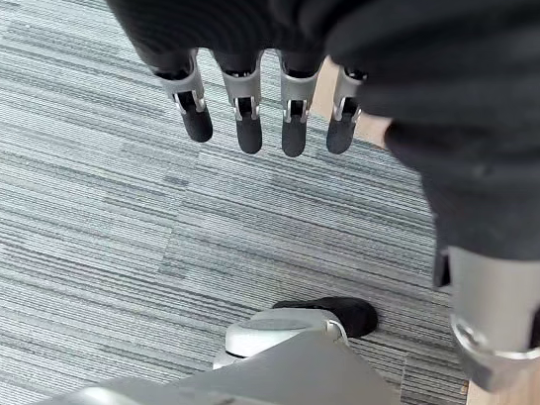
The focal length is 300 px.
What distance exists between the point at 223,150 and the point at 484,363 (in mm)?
580

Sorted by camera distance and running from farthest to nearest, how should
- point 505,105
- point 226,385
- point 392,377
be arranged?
point 392,377 → point 226,385 → point 505,105

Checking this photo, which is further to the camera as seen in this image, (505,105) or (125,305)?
(125,305)

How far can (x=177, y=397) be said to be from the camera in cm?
8.4

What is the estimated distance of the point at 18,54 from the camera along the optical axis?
0.64 metres

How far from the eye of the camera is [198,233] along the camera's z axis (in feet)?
1.87

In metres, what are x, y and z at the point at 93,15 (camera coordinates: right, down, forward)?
(-0.377, -0.400, 0.663)

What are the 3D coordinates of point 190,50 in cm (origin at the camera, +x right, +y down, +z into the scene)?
(-2.7, -5.2, 10.4)

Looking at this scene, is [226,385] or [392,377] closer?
[226,385]

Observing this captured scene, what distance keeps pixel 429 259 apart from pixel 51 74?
0.84 m

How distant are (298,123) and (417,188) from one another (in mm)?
505

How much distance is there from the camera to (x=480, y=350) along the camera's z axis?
5.5 cm

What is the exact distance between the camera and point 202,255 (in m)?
0.56

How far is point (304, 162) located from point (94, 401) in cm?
55.2

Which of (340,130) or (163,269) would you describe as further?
(163,269)

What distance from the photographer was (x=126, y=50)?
64.6 cm

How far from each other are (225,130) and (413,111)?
1.956ft

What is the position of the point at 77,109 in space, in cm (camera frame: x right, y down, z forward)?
(-38.3, -18.5, 61.8)

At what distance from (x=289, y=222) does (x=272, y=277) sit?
0.11 meters

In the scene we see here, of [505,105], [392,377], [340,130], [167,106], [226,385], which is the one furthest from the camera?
[167,106]

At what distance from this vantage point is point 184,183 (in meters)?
0.59

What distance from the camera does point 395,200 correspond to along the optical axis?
58.7 centimetres

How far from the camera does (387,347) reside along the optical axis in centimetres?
52.9
